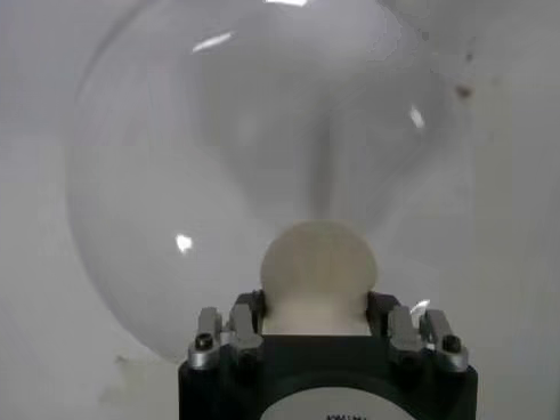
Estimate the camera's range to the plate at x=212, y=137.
27.5 cm
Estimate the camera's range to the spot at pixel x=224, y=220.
28.3 cm
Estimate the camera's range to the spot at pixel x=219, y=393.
13.6 cm
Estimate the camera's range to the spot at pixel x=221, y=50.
26.7 cm
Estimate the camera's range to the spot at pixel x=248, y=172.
28.1 cm
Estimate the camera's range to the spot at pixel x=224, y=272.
28.8 cm
